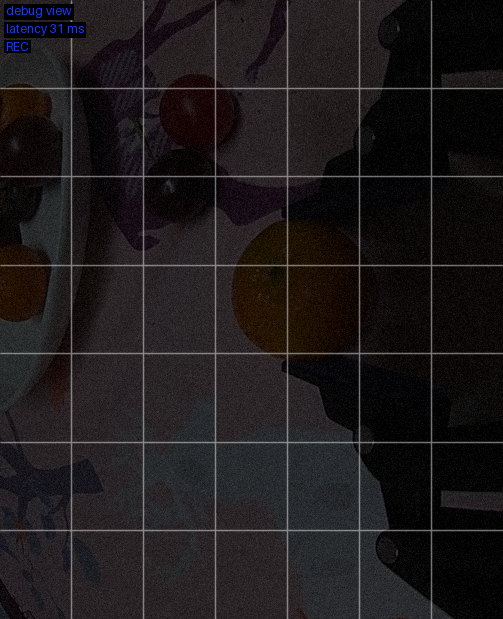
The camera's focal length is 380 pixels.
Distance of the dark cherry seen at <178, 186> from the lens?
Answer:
128 mm
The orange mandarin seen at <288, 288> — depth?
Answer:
99 mm
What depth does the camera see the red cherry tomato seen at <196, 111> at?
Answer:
121 mm
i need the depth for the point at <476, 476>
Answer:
52 mm
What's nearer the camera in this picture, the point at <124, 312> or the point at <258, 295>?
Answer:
the point at <258, 295>
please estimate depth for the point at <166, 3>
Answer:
150 mm
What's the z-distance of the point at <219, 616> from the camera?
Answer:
151 mm
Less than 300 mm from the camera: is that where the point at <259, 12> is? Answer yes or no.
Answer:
yes
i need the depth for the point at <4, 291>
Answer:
168 mm
